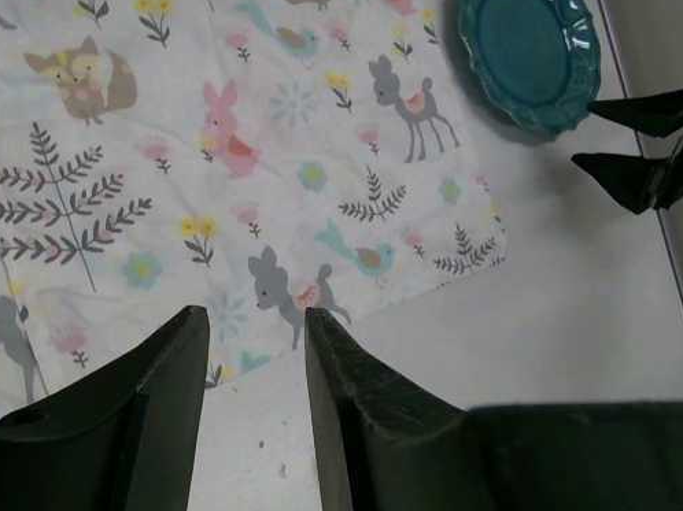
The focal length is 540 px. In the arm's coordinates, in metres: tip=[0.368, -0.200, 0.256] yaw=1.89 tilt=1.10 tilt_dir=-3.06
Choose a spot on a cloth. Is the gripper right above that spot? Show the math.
Cloth: pixel (174, 114)
Going straight down, the gripper lands at: (120, 335)
Offset right in the image: about 0.032 m
Offset up in the image: about 0.162 m
Image right, in the arm's axes = (cos(yaw), sin(yaw)) = (cos(1.89), sin(1.89)) = (-0.314, 0.949)
Image up, in the arm's axes = (-sin(yaw), cos(yaw)) = (-0.949, -0.314)
Move = offset right * image right + offset up * image up = 0.032 * (-0.314, 0.949) + 0.162 * (-0.949, -0.314) = (-0.164, -0.021) m
Target = tip + move = (0.368, -0.200) + (-0.164, -0.021) = (0.204, -0.221) m
Length of the move = sqrt((-0.164)^2 + (-0.021)^2) = 0.165 m
Lined up (within 0.02 m)? 0.165 >= 0.02, so no
